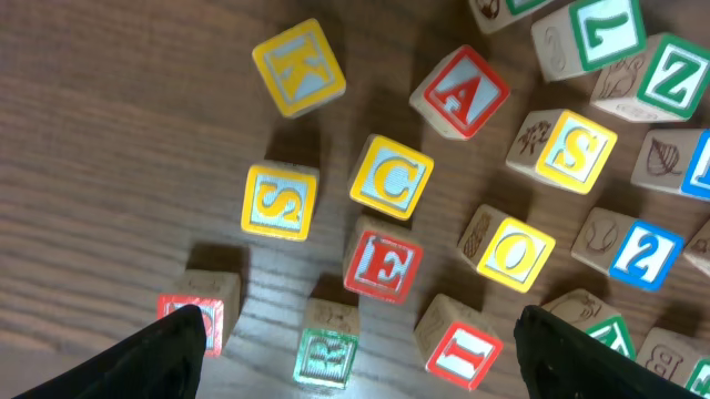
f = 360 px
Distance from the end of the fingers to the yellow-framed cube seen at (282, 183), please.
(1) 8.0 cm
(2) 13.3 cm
1

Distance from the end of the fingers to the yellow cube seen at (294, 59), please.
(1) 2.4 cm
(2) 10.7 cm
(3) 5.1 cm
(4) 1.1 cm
2

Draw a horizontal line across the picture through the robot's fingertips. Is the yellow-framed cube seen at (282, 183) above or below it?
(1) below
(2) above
2

